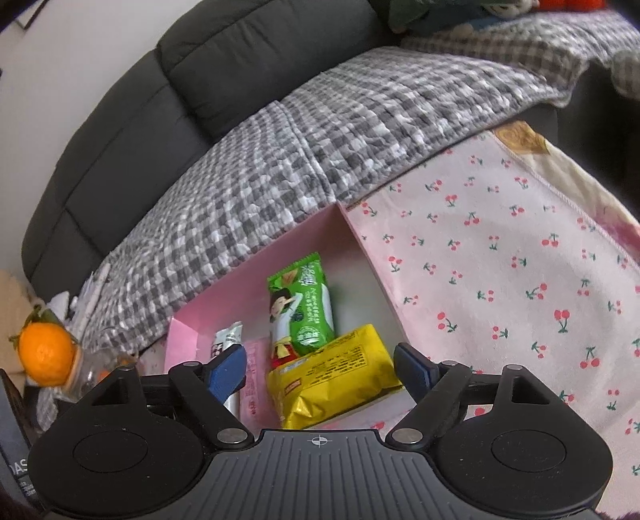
Which is closer: pixel <122, 188>, pixel <438, 261>?
pixel <438, 261>
Out of pixel <395, 273> and pixel <305, 164>, which one is the farther away?
pixel <305, 164>
Can you tell how far pixel <487, 488> is from the camera in m?
0.037
